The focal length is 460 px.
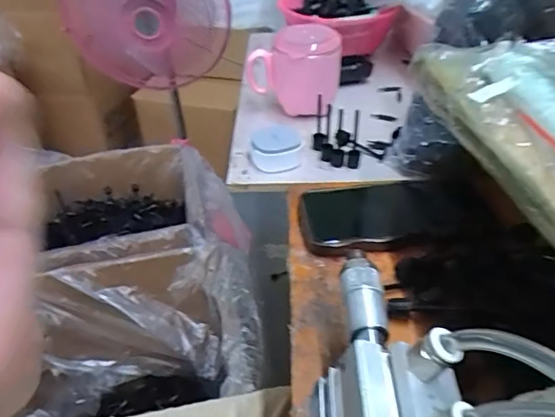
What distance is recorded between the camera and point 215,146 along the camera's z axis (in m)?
1.670

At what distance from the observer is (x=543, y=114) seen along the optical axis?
0.758 feet

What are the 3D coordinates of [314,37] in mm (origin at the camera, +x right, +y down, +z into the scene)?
(43, -198, 536)

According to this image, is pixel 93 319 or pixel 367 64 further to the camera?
pixel 93 319

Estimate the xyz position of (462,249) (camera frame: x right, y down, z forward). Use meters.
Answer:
(0.147, 0.033, 0.370)

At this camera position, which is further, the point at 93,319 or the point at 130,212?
the point at 130,212

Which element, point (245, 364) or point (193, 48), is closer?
point (245, 364)

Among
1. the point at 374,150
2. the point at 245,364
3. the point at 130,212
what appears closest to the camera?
the point at 374,150

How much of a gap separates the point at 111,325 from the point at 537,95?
2.477 feet

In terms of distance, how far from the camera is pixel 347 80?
0.654m

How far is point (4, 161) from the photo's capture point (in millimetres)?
147

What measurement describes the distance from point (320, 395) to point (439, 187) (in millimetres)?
304

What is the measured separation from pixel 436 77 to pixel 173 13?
0.825 meters

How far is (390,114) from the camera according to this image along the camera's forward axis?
0.578 m

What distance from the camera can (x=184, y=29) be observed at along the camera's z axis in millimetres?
1034

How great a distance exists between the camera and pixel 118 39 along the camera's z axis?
1038 mm

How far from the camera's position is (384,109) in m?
0.598

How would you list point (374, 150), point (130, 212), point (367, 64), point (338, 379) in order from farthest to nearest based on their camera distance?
point (130, 212), point (367, 64), point (374, 150), point (338, 379)

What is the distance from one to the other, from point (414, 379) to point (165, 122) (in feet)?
5.091

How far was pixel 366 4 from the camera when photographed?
67.3cm

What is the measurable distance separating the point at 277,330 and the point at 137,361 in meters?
0.508

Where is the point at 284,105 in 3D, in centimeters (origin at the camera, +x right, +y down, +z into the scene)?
(0.9, -13.0, 58.5)

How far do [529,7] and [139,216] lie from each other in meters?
0.863
